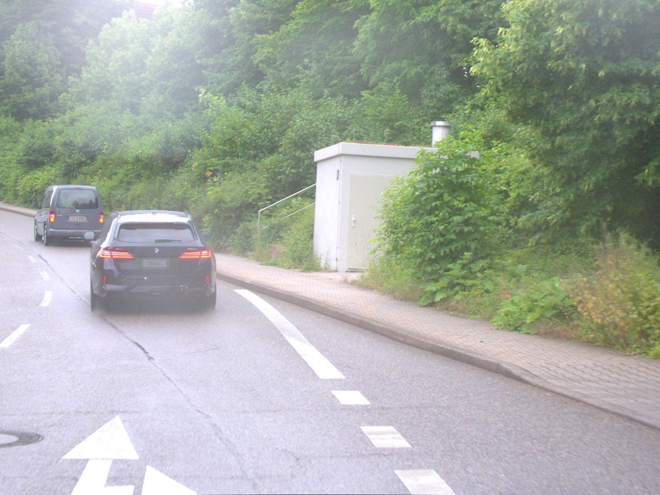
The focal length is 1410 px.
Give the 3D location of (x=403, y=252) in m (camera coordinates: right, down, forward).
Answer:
(1.33, 0.09, 25.60)

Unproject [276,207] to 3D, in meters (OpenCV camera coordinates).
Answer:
(-1.34, -1.01, 35.71)

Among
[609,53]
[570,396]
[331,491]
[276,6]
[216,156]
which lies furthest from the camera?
[276,6]

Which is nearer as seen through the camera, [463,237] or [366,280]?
[463,237]

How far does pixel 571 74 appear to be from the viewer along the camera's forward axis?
19.3 metres

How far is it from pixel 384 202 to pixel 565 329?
13.7 m

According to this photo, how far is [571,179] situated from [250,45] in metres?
36.2

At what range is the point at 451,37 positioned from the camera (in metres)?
38.6

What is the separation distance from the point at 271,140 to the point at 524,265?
20.4 metres

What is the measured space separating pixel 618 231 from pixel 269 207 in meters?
20.1

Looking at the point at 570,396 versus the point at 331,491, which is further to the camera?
the point at 570,396

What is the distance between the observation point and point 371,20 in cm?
4031

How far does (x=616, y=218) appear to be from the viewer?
66.1ft

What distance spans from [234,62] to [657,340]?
42507 millimetres

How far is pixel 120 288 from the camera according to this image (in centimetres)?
2019

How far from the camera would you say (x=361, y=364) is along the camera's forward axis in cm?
1494

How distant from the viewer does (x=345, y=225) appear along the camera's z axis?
3055 cm

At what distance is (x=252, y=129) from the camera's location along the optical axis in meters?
42.9

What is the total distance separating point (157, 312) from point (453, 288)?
4.43m

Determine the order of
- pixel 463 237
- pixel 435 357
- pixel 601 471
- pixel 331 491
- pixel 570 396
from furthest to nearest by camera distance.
1. pixel 463 237
2. pixel 435 357
3. pixel 570 396
4. pixel 601 471
5. pixel 331 491

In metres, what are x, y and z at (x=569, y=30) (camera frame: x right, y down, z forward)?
(3.11, -2.80, 18.37)

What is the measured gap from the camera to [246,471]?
8.71 meters

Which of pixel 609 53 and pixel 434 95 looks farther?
pixel 434 95
